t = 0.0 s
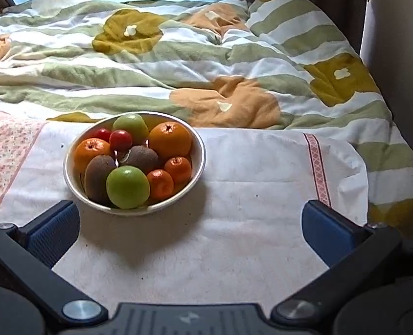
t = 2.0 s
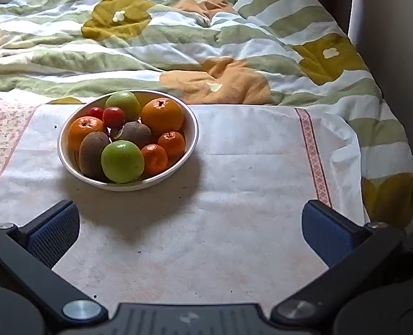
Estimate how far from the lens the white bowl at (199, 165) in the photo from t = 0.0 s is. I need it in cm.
approx. 50.0 centimetres
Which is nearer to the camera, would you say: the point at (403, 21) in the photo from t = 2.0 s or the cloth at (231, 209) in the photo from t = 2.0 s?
the cloth at (231, 209) in the photo from t = 2.0 s
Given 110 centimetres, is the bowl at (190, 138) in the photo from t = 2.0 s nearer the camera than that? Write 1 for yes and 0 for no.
1
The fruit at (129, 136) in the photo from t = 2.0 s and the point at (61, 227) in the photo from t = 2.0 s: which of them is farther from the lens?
the fruit at (129, 136) in the photo from t = 2.0 s
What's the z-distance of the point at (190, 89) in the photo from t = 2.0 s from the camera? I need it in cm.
approx. 91.1 centimetres
